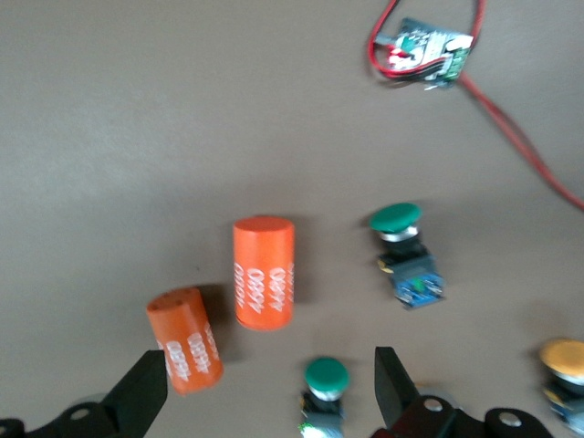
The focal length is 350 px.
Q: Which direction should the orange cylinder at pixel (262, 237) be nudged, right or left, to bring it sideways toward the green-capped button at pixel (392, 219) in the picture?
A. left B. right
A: B
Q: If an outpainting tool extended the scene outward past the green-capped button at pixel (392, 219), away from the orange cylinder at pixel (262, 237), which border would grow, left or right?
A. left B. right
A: B
